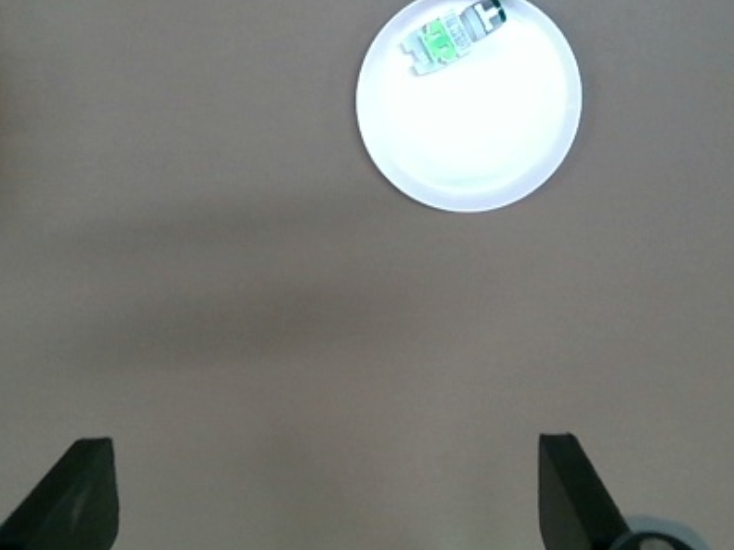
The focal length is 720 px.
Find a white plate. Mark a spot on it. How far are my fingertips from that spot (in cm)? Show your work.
Where the fingertips would meet: pixel (327, 448), depth: about 16.4 cm
White plate: pixel (468, 137), depth: about 60.7 cm
Ahead = object depth - fingertip depth = 60.7 - 16.4 = 44.3 cm
Right of the fingertips: about 8.9 cm
Down from the fingertips: about -10.2 cm
Straight-line distance = sqrt(ahead^2 + right^2 + down^2) = sqrt(44.3^2 + 8.9^2 + (-10.2)^2) = 46.3 cm
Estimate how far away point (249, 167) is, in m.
0.619
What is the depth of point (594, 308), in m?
0.632
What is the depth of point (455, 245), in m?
0.625
